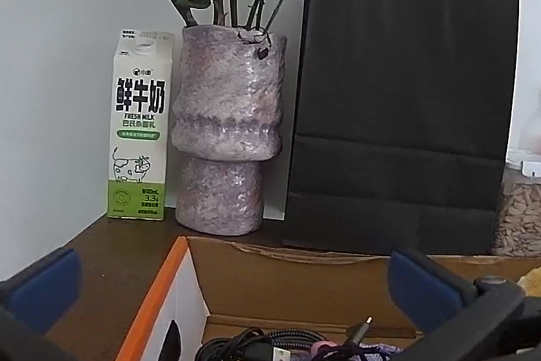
Prompt: longest dimension the milk carton
Measure in mm.
Response: Around 234 mm, longest side.

Prompt: Do you think the open cardboard box or the milk carton is closer to the camera?
Response: The nearer one is the open cardboard box.

Prompt: How broad is the milk carton, in mm?
Response: Looks like 70 mm.

Prompt: Distance of the black paper bag from the lens, in mm?
Response: It's about 524 mm away.

